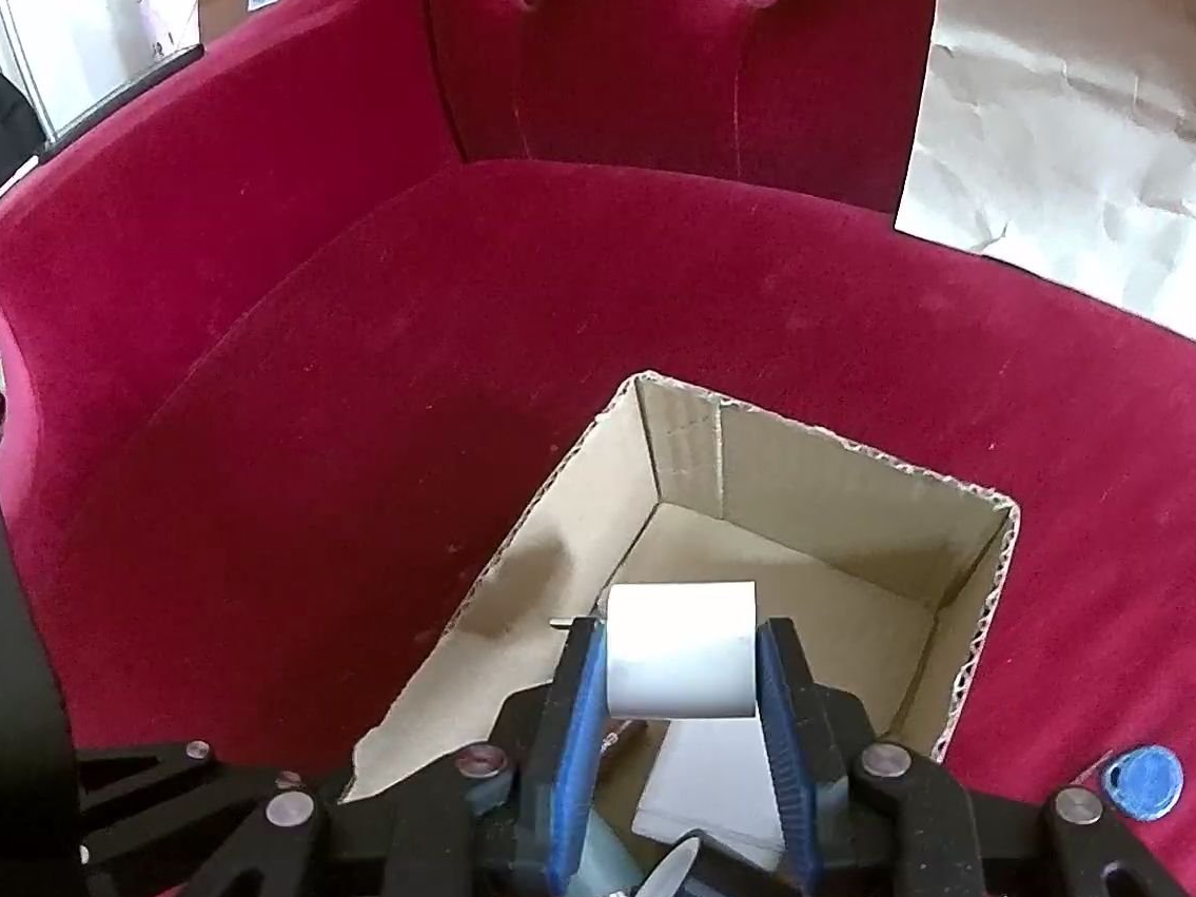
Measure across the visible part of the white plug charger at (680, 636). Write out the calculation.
Real size: about 2.6 cm
Endpoints: (679, 584), (682, 719)
Size in the image = sqrt((682 - 679)^2 + (719 - 584)^2) = 135 px
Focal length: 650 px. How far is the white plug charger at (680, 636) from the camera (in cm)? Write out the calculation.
Distance = focal length * real size / size in the image = 650 * 2.6 / 135 = 12.5 cm
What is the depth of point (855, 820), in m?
0.07
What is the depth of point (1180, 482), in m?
0.23
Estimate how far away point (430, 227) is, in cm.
41.2
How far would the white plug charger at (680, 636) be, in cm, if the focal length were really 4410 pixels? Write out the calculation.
Distance = focal length * real size / size in the image = 4410 * 2.6 / 135 = 84.9 cm
